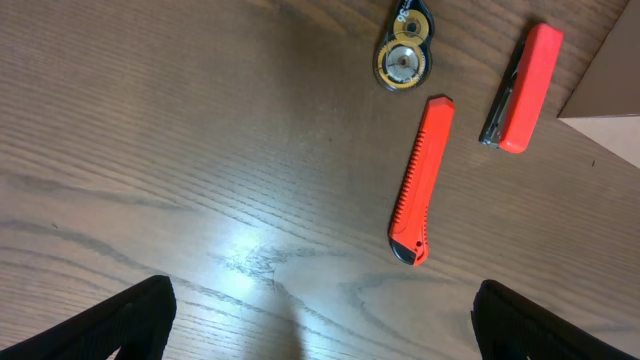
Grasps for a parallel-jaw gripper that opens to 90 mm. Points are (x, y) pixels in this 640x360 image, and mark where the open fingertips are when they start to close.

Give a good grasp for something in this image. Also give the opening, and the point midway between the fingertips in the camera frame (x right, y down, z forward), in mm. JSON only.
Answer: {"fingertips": [[390, 176], [442, 185]], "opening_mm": 49, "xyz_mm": [84, 0, 288]}

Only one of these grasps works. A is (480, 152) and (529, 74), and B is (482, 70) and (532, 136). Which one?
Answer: B

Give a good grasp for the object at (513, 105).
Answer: [[472, 95], [554, 86]]

